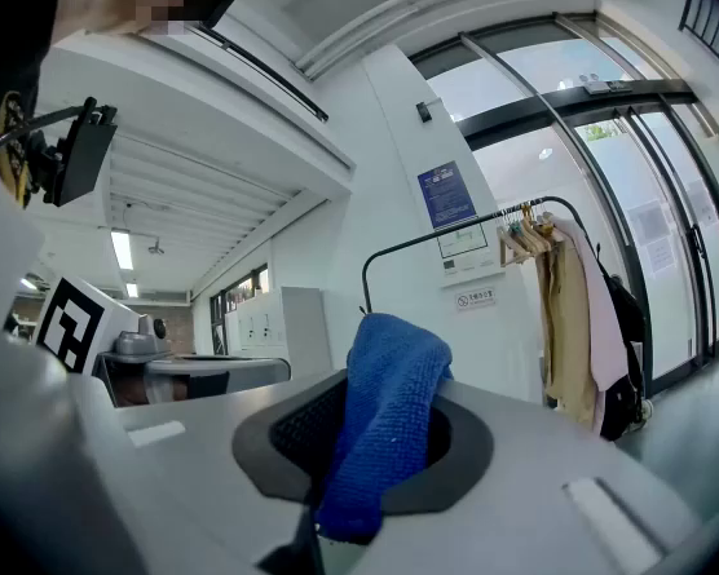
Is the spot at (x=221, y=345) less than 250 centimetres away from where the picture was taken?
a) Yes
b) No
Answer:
b)
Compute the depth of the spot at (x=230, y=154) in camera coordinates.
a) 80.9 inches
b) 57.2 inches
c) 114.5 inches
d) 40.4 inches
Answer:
d)
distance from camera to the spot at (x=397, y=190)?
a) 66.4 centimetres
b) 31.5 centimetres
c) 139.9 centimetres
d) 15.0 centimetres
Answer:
c)
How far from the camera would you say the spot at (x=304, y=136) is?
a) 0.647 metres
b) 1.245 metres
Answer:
b)
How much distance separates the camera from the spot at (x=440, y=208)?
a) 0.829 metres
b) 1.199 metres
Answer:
b)
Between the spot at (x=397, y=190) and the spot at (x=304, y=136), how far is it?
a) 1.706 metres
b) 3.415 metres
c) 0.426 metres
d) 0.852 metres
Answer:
d)
